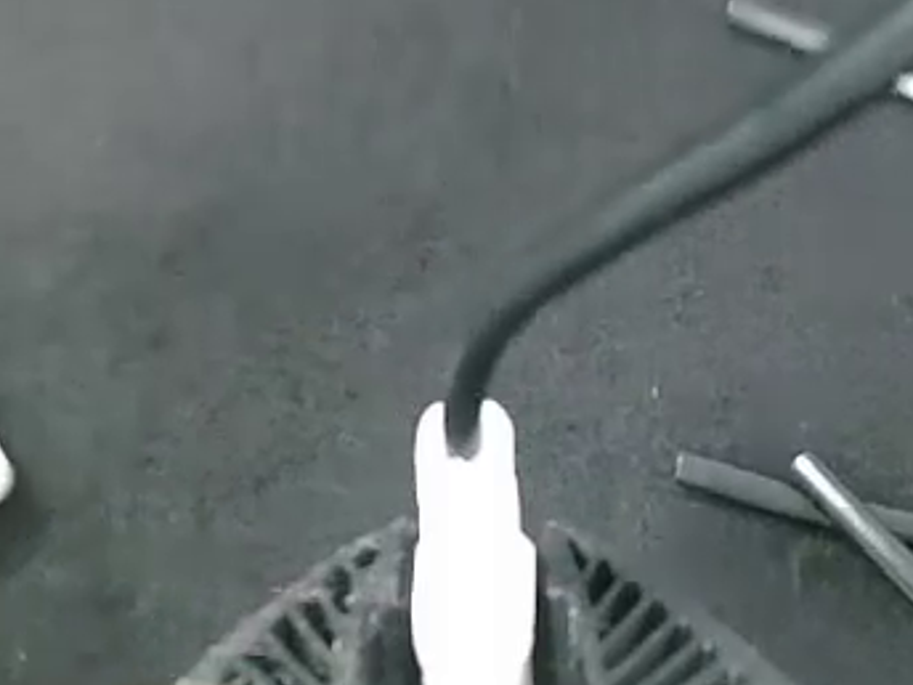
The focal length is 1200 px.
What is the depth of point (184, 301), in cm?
20.3
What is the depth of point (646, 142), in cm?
20.5
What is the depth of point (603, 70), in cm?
21.0
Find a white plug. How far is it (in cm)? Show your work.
Position in the image: (468, 675)
Edge pixels: (412, 602), (534, 602)
Size in pixels = 534 - 412 = 122 px
Real size ≈ 1.2 cm
Distance from the camera = focal length · real size / size in pixels = 1200 · 1.2 / 122 = 11.8 cm
